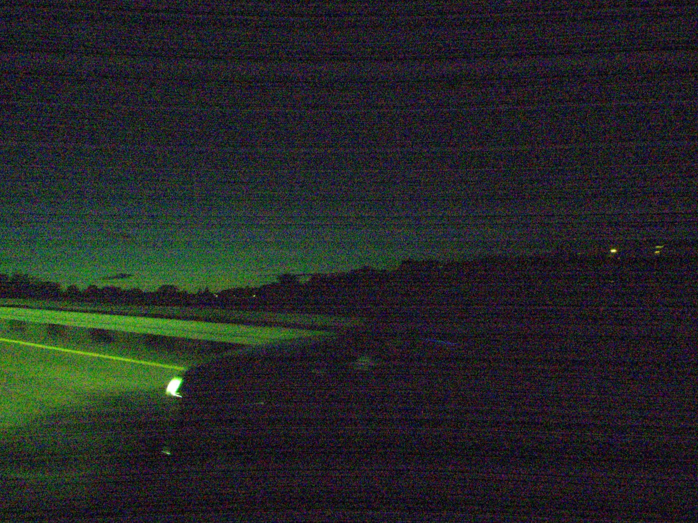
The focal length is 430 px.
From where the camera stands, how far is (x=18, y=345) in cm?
884

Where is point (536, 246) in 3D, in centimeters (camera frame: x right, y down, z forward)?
(234, -17, 549)

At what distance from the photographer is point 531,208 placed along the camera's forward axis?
17.2 ft

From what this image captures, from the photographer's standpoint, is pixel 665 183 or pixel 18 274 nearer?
pixel 665 183

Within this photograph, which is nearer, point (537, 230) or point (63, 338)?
point (537, 230)

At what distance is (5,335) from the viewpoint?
33.3 ft

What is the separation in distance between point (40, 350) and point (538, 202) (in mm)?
9301

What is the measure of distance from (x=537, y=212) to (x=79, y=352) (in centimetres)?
832

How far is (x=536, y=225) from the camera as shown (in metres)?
5.39

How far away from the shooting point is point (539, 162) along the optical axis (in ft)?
18.0

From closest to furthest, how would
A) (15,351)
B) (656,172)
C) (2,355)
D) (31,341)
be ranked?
(656,172) < (2,355) < (15,351) < (31,341)

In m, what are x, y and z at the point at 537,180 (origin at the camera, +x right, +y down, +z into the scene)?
(2.26, -0.94, 5.29)

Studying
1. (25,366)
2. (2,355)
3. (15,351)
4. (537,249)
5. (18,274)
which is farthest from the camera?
(18,274)

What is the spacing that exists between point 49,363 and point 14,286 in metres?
71.2

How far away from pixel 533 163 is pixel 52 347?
9.42 metres

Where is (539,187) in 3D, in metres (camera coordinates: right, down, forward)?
(2.36, -0.88, 5.46)

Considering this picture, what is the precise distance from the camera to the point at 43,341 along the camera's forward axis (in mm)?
9185

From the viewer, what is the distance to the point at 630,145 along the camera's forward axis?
1.91 meters

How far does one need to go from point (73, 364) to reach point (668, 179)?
26.9ft

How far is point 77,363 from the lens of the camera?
7.04 m

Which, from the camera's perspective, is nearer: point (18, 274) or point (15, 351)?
point (15, 351)

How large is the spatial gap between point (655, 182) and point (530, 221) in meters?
3.66

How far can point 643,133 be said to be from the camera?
6.05 ft
